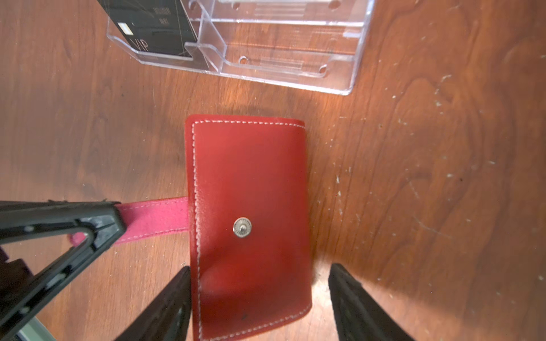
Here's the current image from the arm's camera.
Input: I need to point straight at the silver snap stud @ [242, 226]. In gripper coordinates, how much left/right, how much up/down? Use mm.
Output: Shift 8 millimetres to the left and 22 millimetres up.
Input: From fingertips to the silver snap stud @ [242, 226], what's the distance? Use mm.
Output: Something like 25 millimetres.
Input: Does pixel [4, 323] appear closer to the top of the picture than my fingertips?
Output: No.
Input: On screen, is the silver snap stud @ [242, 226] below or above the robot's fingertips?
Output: The silver snap stud @ [242, 226] appears above the robot's fingertips in the photo.
